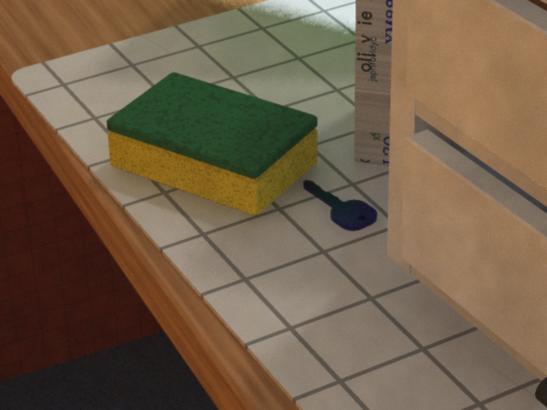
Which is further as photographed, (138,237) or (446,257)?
(138,237)

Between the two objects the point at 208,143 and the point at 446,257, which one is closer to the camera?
the point at 446,257

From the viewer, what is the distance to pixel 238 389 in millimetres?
666

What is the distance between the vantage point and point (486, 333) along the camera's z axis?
68.6 cm

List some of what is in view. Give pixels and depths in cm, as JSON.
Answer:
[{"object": "key", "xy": [344, 210], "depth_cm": 76.1}]

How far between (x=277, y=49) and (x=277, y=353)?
261 mm

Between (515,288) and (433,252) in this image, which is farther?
(433,252)

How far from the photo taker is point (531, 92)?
0.585m

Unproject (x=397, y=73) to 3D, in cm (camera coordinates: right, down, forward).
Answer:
(5.2, -5.5, 67.8)

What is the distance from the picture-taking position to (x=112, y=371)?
78.24 inches

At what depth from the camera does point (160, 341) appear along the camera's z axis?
2035mm

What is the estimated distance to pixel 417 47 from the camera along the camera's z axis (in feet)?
2.095

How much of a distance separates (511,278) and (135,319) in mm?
1416

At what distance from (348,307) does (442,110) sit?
11.0 centimetres

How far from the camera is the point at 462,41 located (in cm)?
61.1

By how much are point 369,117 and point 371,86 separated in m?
0.017

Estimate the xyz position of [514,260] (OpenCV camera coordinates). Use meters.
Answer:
(0.093, 0.021, 0.628)

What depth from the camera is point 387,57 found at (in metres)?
0.763
